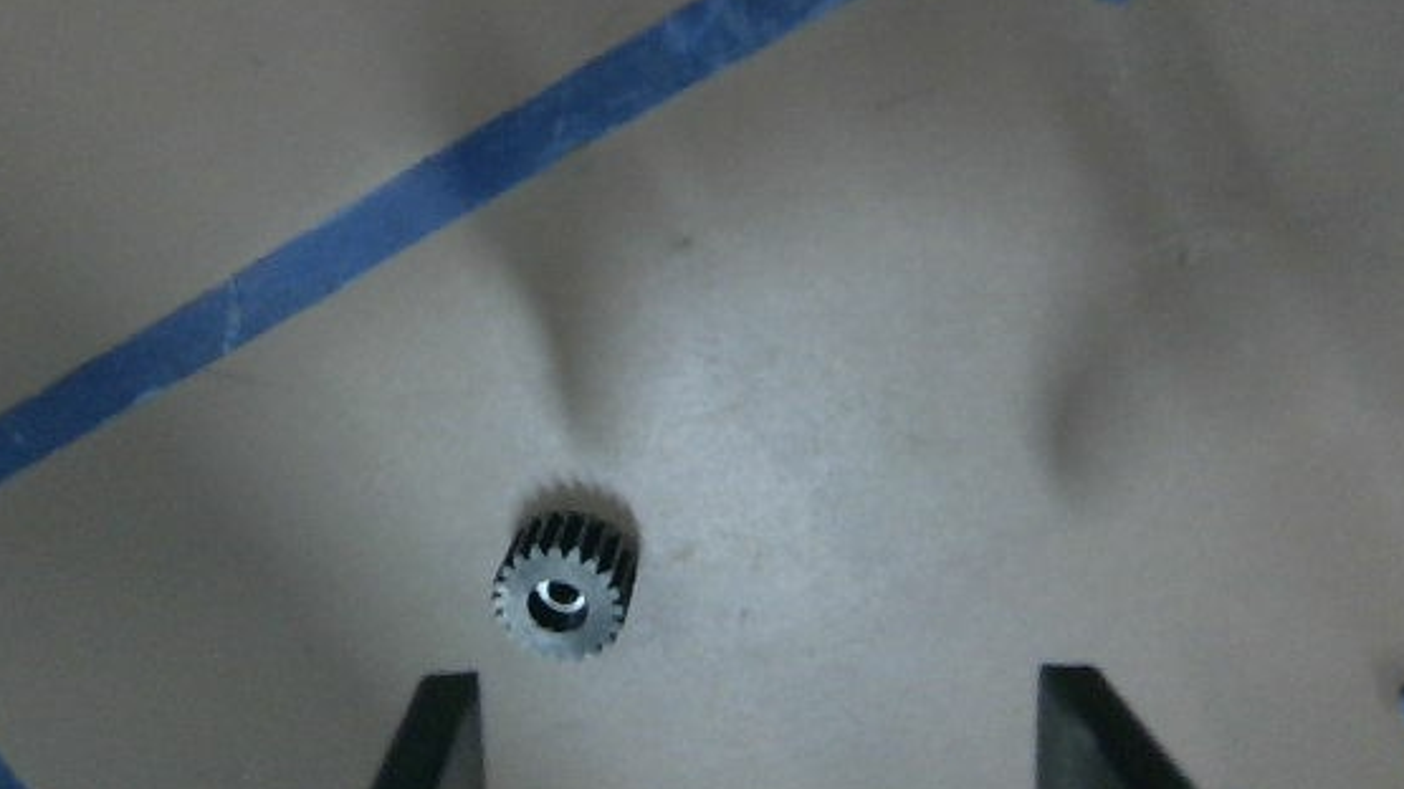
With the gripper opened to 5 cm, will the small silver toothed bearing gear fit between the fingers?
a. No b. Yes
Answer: b.
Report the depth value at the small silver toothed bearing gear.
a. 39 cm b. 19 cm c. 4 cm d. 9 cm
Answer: b.
